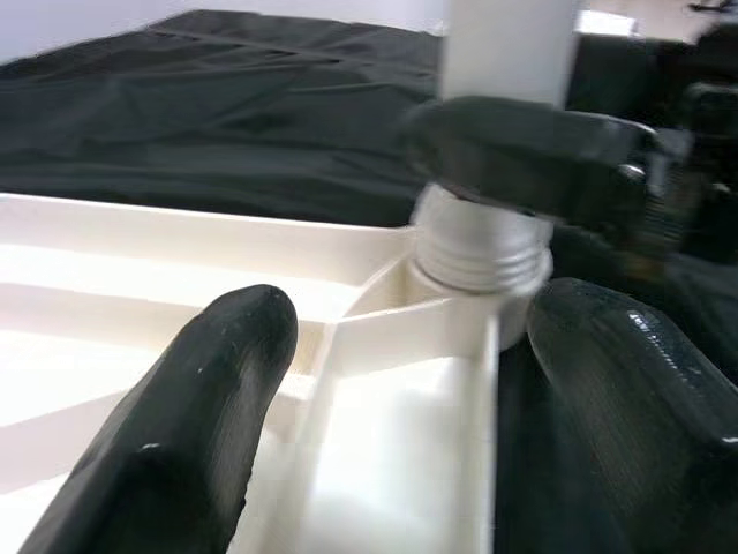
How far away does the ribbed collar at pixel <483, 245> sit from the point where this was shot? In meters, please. I'd say 0.158 m.
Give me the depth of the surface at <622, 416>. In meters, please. 0.067 m or so.
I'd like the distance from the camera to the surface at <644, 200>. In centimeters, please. Somewhere near 10.3 cm.
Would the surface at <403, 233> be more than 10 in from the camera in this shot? no
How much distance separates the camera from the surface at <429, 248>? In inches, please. Approximately 6.6 in.
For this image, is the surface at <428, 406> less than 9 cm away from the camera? no
